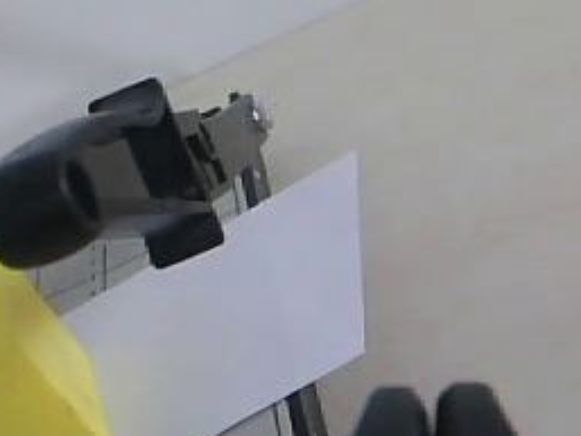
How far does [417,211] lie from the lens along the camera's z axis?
464 mm

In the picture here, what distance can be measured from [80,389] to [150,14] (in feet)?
0.966

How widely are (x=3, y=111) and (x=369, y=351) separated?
1.050 ft

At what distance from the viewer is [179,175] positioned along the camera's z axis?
0.946 feet

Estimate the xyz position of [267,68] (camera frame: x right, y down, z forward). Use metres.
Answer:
(-0.012, -0.082, 0.616)

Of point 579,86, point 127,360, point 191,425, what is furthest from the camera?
point 579,86

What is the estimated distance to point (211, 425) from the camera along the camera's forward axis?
0.369 metres

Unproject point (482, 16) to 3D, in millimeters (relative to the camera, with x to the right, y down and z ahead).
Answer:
(98, -103, 560)

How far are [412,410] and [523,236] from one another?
324 mm

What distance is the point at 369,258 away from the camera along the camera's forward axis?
0.455 m

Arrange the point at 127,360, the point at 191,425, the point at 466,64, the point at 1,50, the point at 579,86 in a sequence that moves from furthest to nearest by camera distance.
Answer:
the point at 1,50 → the point at 466,64 → the point at 579,86 → the point at 127,360 → the point at 191,425

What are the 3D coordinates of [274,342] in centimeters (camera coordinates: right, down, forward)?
(-0.5, 4.2, 38.7)

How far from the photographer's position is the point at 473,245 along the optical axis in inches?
17.01

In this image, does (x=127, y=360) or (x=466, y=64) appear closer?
(x=127, y=360)

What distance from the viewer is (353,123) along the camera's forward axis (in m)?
0.537

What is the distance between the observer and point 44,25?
621 millimetres

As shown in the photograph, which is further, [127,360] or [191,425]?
[127,360]

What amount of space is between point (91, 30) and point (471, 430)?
0.552 metres

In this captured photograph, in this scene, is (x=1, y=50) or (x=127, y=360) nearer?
(x=127, y=360)

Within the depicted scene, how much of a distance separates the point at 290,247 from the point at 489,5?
213mm

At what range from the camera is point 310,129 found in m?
0.550

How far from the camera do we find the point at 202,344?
1.320 ft

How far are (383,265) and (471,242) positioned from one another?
0.123 ft
